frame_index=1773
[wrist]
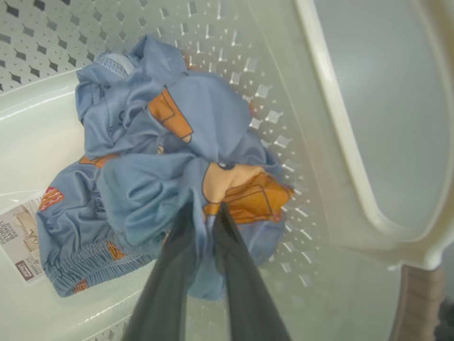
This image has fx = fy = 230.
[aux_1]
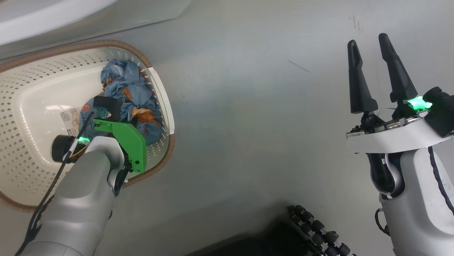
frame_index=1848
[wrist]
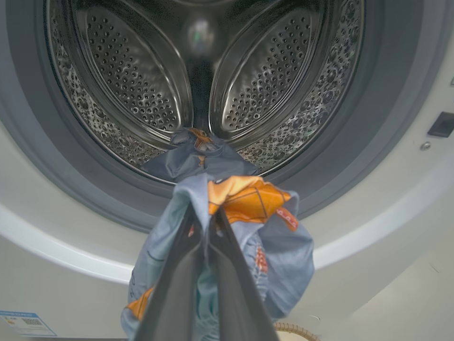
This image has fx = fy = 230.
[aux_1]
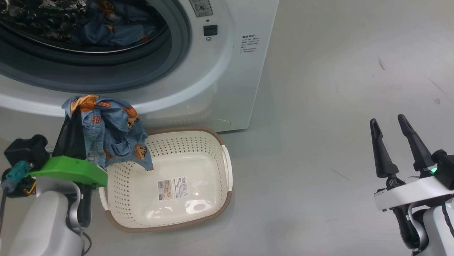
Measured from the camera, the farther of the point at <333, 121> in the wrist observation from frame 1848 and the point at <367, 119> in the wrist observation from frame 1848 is the point at <333, 121> in the wrist observation from frame 1848.
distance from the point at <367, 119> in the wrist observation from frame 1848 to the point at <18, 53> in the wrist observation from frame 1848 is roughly 27.9 centimetres
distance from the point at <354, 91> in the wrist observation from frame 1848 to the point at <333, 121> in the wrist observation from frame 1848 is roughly 3.6 centimetres
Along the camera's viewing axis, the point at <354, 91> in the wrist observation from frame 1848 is 23.8 centimetres out.
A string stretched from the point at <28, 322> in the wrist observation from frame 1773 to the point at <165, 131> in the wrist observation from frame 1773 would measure 18.1 centimetres.
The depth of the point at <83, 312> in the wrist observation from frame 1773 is 17.2 centimetres.
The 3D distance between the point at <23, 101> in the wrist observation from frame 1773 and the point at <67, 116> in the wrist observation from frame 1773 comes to 2.9 centimetres.
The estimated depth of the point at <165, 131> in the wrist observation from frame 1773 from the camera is 11.1 centimetres.
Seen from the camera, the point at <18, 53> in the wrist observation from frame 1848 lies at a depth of 13.0 centimetres.
